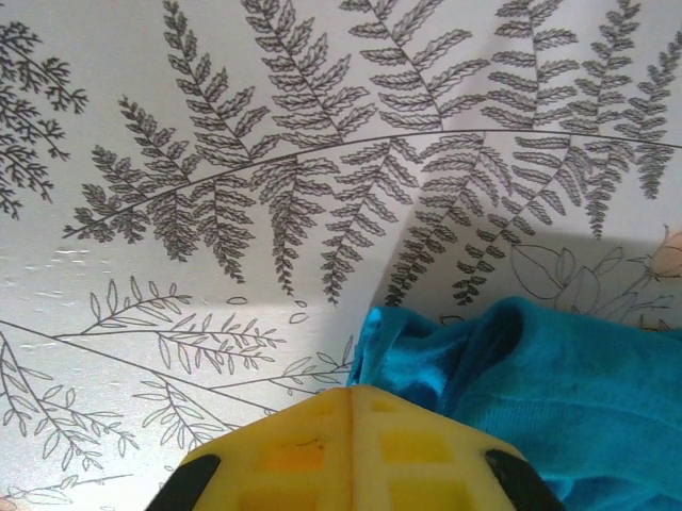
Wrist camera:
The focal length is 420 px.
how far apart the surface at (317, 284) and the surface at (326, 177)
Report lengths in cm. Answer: Around 2.8cm
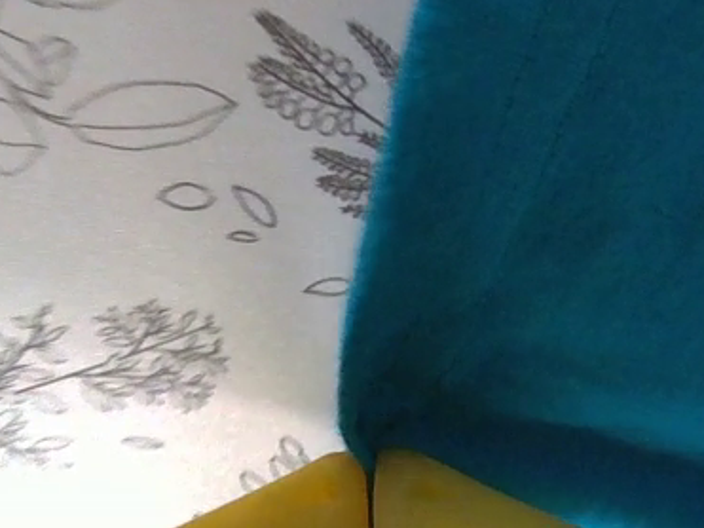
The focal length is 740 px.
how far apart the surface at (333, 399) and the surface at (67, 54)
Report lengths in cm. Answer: Around 5.7cm
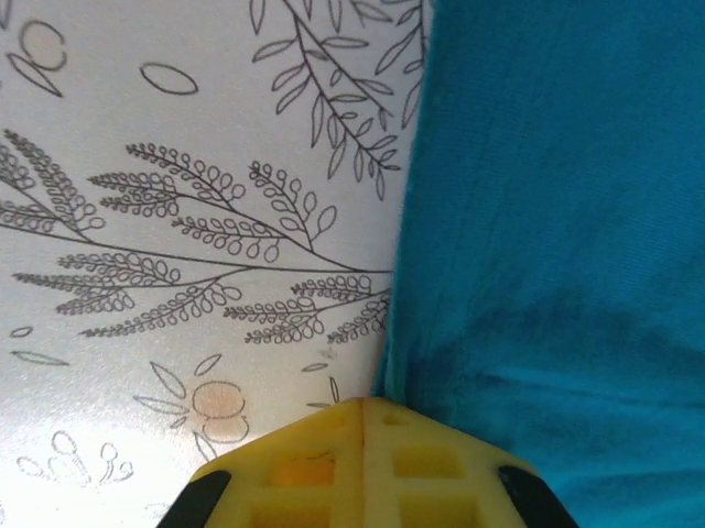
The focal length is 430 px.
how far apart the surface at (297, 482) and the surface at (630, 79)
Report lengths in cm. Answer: Around 8.7cm
